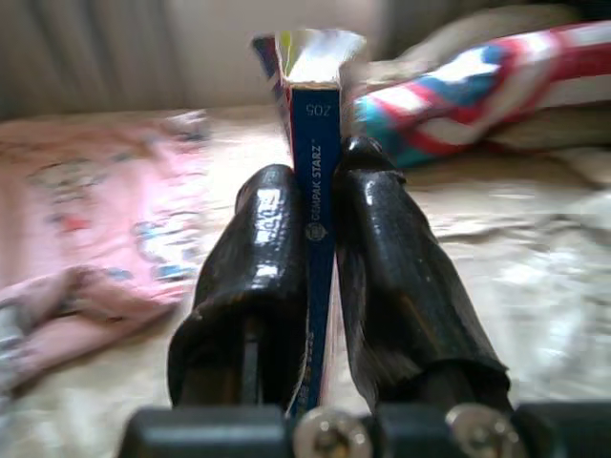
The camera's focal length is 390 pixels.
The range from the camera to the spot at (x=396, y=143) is 92.2cm.
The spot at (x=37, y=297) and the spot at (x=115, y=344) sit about 12.9cm from each other.
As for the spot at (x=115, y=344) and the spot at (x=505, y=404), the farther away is the spot at (x=115, y=344).
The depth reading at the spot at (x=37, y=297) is 55.0cm.
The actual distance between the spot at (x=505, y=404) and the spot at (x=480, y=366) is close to 0.8cm.
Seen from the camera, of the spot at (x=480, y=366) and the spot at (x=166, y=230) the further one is the spot at (x=166, y=230).
